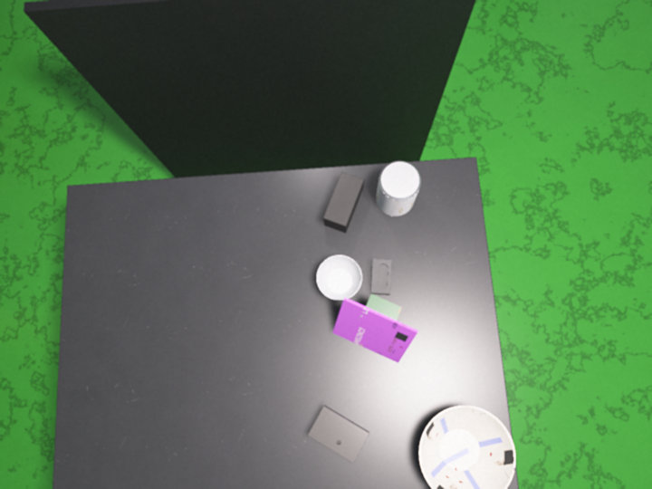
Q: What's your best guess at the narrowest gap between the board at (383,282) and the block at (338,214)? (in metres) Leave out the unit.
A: 0.073
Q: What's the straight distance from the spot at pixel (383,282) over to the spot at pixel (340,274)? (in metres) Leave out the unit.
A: 0.084
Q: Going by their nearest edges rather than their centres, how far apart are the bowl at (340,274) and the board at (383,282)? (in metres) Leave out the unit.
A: 0.025
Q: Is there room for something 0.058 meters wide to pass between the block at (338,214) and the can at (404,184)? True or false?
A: False
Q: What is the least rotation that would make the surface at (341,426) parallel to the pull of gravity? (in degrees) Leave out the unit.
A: 90
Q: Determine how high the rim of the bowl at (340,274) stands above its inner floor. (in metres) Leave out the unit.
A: 0.042
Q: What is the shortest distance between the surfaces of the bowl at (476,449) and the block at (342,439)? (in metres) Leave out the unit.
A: 0.093
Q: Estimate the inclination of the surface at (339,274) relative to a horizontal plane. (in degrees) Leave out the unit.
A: 0
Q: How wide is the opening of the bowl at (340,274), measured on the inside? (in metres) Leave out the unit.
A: 0.080
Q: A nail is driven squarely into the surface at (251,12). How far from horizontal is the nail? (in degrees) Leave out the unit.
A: 0
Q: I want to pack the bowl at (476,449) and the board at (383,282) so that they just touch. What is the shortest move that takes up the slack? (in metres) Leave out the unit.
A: 0.225
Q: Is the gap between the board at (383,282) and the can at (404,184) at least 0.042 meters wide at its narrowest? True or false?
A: True
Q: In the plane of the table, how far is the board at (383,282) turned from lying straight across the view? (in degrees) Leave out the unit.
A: 86
